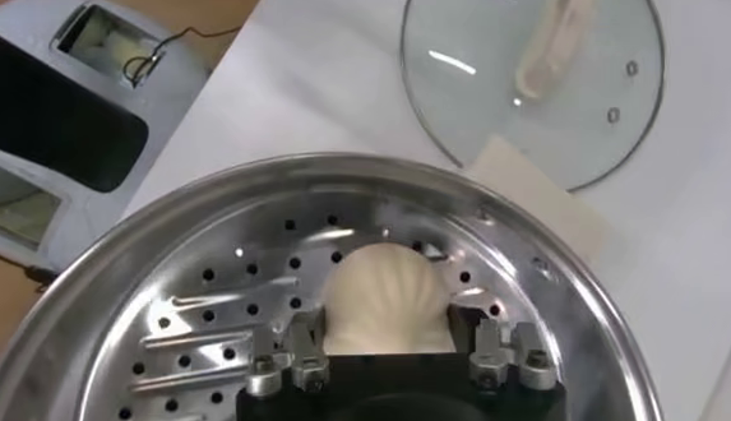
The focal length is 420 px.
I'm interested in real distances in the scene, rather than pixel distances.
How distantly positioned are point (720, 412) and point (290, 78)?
55.0 centimetres

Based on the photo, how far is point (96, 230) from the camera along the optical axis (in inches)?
33.63

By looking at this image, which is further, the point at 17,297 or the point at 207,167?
the point at 17,297

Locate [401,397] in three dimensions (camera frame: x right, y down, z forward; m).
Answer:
(0.012, 0.060, 0.132)

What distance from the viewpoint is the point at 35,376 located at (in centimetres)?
19.1

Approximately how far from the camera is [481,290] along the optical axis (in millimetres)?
267

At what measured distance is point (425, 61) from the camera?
1.400ft

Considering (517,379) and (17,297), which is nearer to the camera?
(517,379)

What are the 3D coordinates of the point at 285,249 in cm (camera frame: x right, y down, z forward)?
(-5.0, 2.5, 26.6)

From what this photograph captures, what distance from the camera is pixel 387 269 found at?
236 mm

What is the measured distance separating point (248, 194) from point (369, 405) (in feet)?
0.524

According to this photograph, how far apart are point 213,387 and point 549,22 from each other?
44.2 centimetres

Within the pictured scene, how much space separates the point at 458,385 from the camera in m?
0.142

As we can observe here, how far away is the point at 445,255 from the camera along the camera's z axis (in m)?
0.267

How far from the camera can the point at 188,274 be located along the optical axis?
0.260m

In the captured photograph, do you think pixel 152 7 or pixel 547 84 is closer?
pixel 547 84

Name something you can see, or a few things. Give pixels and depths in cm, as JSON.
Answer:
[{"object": "steamer", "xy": [158, 240], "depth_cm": 25.0}]

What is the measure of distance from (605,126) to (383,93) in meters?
0.237
